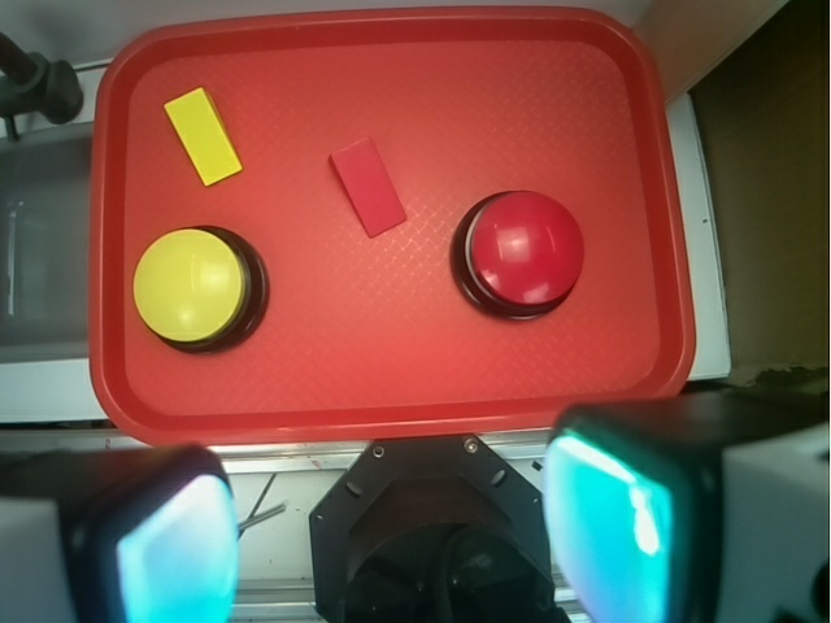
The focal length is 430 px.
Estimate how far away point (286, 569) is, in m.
0.30
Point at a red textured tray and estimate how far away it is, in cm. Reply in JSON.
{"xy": [390, 375], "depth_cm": 29.7}
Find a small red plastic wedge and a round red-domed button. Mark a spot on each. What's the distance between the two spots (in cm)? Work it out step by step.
Small red plastic wedge: at (368, 188), depth ≈ 29.3 cm
Round red-domed button: at (522, 249), depth ≈ 27.1 cm
Gap across the image ≈ 10.9 cm
Depth gap = 29.3 - 27.1 = 2.2 cm
Total distance = √(gap across the image² + depth gap²) = √(10.9² + 2.2²) = 11.1 cm
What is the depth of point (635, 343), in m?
0.30
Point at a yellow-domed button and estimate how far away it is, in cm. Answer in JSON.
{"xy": [194, 284], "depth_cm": 26.4}
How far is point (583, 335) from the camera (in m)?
0.30
